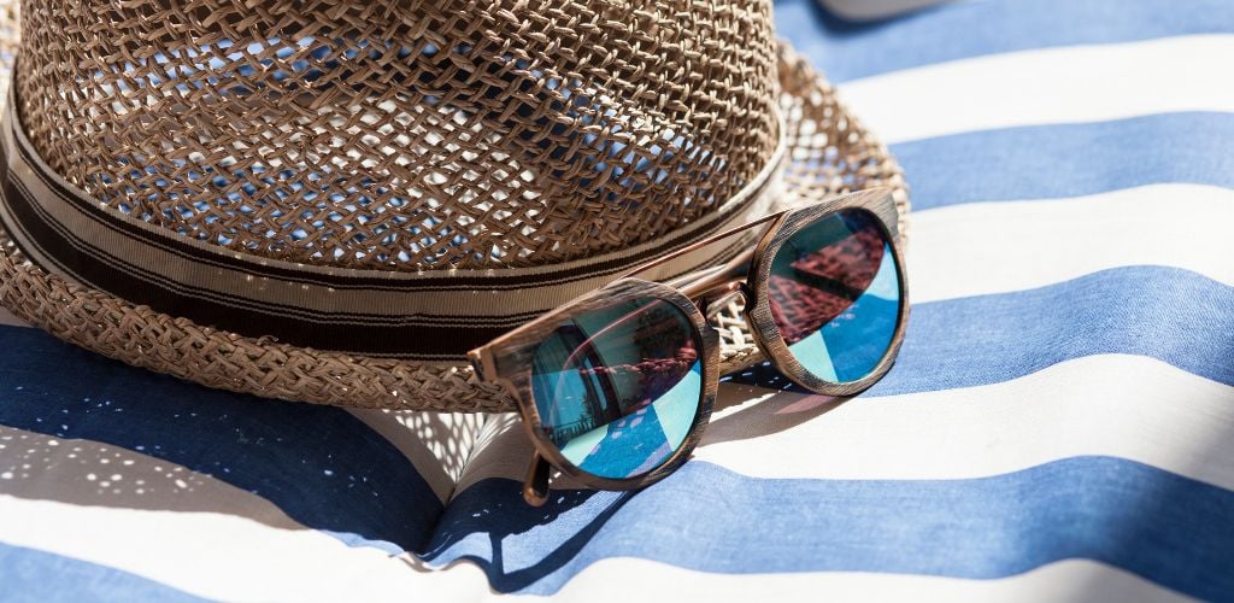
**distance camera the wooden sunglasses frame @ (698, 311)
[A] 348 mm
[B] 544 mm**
[B] 544 mm

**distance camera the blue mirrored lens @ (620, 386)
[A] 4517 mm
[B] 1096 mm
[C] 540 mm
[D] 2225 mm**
[C] 540 mm

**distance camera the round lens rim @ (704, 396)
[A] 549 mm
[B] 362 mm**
[A] 549 mm

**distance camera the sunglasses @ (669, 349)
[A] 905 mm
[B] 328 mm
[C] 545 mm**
[C] 545 mm

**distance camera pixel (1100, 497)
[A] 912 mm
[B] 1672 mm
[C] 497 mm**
[C] 497 mm

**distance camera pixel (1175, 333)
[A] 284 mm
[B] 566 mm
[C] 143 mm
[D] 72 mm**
[B] 566 mm

